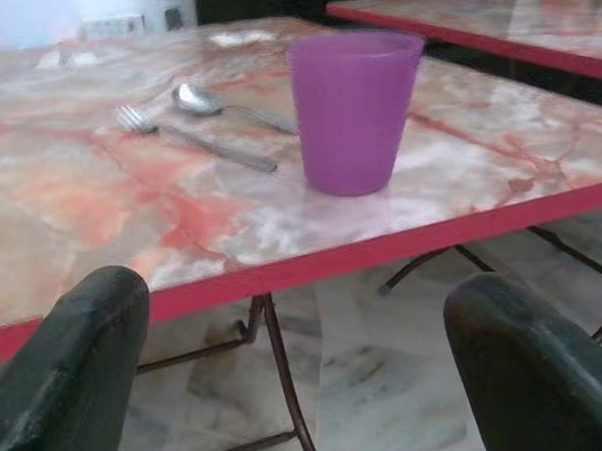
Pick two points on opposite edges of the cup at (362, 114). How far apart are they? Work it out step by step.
Real span ≈ 6.0 cm
Opposite edges: (297, 114), (406, 114)
Span in pixels = 406 - 297 = 109 px
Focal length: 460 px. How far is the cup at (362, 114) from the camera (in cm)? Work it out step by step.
Distance from the camera = focal length * real span / span in pixels = 460 * 6.0 / 109 = 25.3 cm
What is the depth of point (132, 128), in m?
0.407
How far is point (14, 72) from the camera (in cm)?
67.2
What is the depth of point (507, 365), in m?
0.076
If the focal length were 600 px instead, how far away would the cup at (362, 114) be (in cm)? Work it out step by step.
Distance from the camera = focal length * real span / span in pixels = 600 * 6.0 / 109 = 33.0 cm
